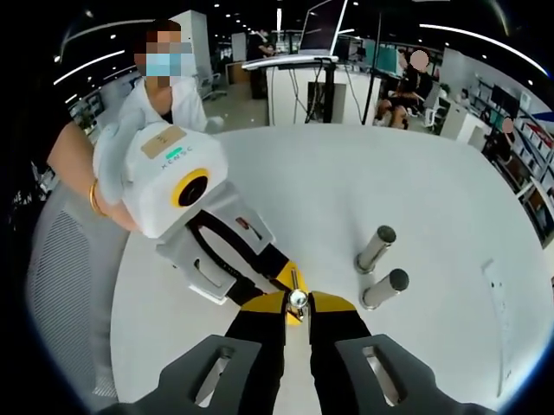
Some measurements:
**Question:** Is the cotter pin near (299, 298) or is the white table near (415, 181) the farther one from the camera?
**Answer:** the white table

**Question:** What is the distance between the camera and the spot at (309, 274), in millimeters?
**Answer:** around 187 millimeters

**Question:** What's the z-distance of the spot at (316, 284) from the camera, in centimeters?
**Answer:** around 18.0 centimeters

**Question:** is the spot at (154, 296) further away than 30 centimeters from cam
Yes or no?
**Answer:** no

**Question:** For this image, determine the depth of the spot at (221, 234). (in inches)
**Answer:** around 5.6 inches

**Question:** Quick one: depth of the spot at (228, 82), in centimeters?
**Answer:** around 357.2 centimeters

